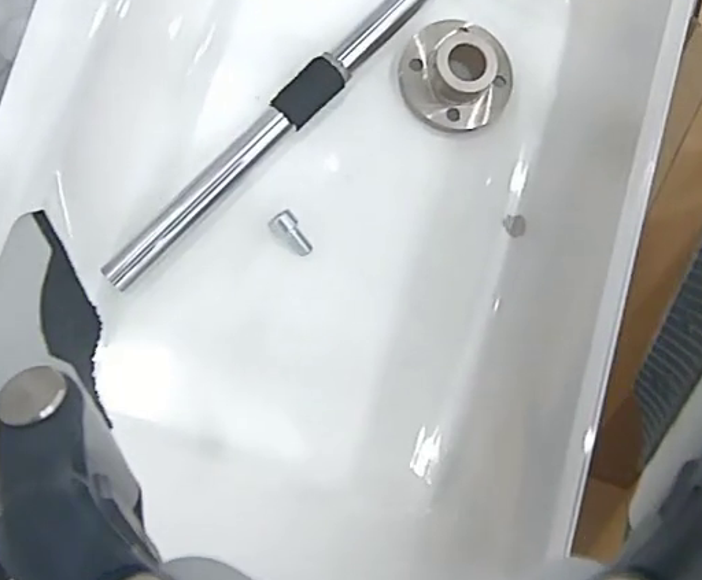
[request] Distance of the round grey metal flange at <457, 77> from the lens?
[reply] Around 290 millimeters.
[request] What's the distance to the small pin at <289, 229> from the camera position?
[reply] Around 305 millimeters.
[request] Say which is more distant from the camera: the steel shaft at <274, 122> or the surface at <92, 483>.
[reply] The steel shaft at <274, 122>.
[request] how about the surface at <313, 140>, is it farther than 700 millimeters from the camera
[reply] No.
[request] Work out how much farther the surface at <410, 113> lies from the camera than the surface at <43, 440> does.
[reply] Around 226 millimeters.
